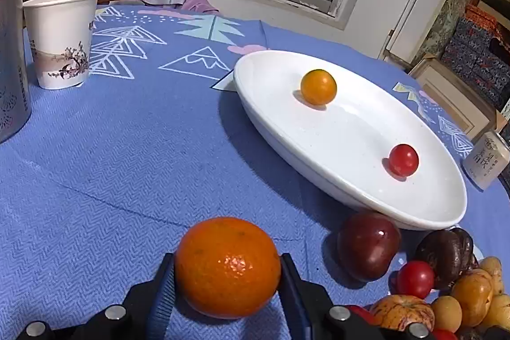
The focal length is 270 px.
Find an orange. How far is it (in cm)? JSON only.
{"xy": [226, 263], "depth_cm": 9.6}
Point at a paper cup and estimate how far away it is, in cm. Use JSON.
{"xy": [58, 22], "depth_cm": 15.3}
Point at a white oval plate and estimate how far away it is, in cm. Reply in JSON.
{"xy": [338, 144], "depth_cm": 23.0}
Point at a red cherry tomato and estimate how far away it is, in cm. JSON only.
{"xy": [402, 156], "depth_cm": 20.7}
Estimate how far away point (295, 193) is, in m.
0.182
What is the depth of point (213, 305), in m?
0.097
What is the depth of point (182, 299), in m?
0.119
